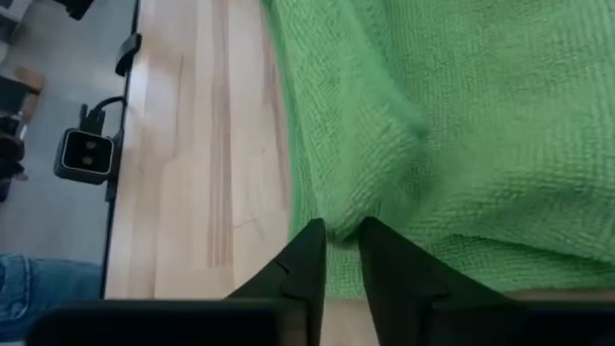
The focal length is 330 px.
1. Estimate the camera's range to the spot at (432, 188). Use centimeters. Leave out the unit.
12.1
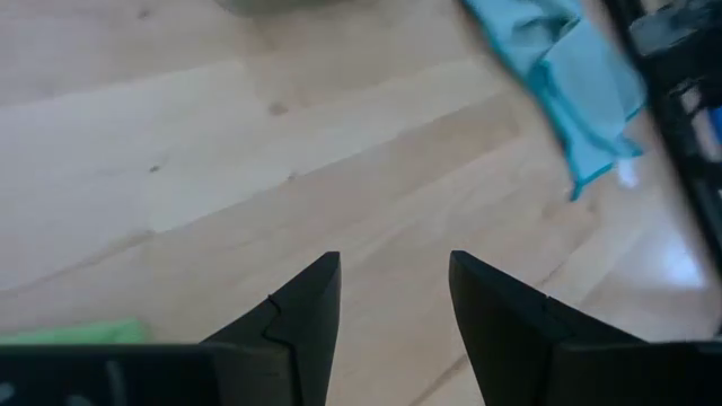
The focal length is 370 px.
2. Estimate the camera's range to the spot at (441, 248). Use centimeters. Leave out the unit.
31.1
